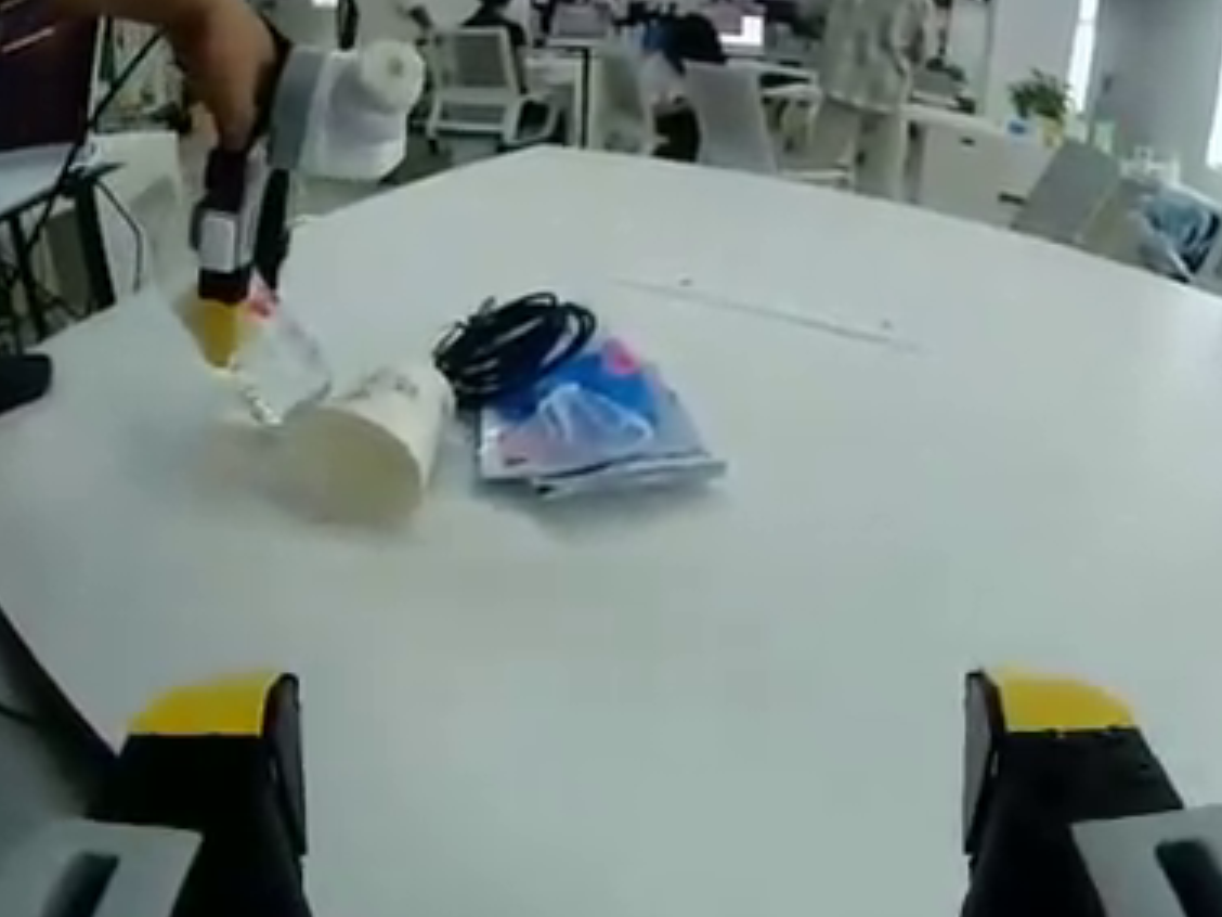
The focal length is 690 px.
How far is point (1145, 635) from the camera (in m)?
0.276
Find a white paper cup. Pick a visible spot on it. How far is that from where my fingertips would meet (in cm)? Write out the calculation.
Where the fingertips would meet: pixel (685, 667), depth ≈ 12.8 cm
White paper cup: pixel (365, 447), depth ≈ 32.4 cm
Forward = object depth - fingertip depth = 32.4 - 12.8 = 19.6 cm
Right of the fingertips ≈ -14.2 cm
Down from the fingertips ≈ -2.5 cm
Straight-line distance = sqrt(forward^2 + right^2 + down^2) = sqrt(19.6^2 + (-14.2)^2 + (-2.5)^2) = 24.3 cm
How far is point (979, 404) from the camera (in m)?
0.488
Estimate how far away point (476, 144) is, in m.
3.127
